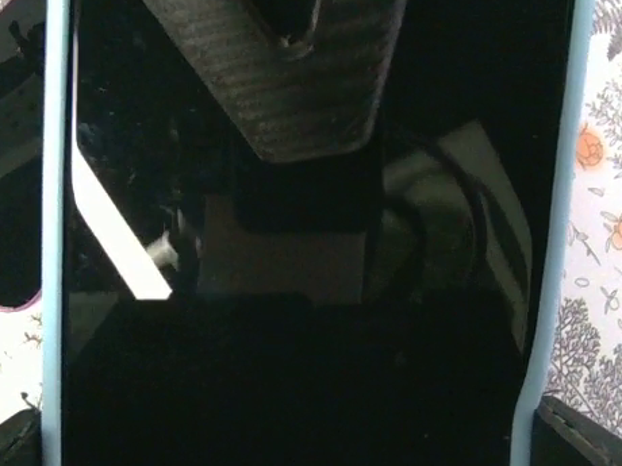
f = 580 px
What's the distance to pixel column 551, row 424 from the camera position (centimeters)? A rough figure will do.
Pixel column 551, row 424 sits about 8 centimeters away.
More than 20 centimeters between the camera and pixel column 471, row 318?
No.
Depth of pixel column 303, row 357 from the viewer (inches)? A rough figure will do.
Depth: 3 inches.
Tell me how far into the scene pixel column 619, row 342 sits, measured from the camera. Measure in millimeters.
It's about 278 millimeters away.
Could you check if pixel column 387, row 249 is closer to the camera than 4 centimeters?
No.
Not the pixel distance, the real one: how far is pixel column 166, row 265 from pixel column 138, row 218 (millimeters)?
Estimated: 8 millimeters.
